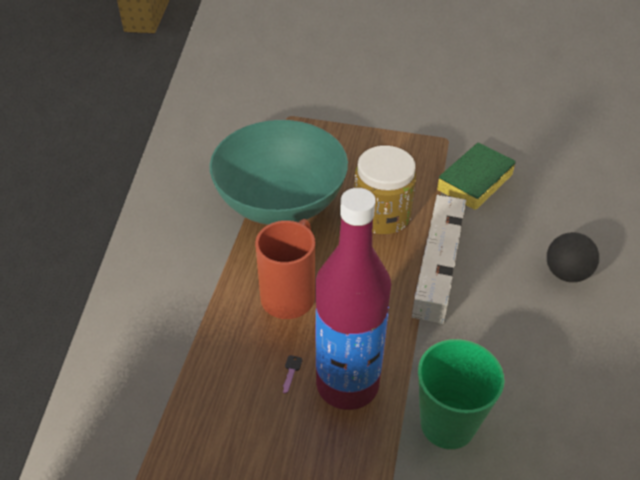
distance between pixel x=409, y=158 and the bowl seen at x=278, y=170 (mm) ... 221
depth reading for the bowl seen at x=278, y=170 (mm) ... 1110
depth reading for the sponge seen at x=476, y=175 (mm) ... 1076
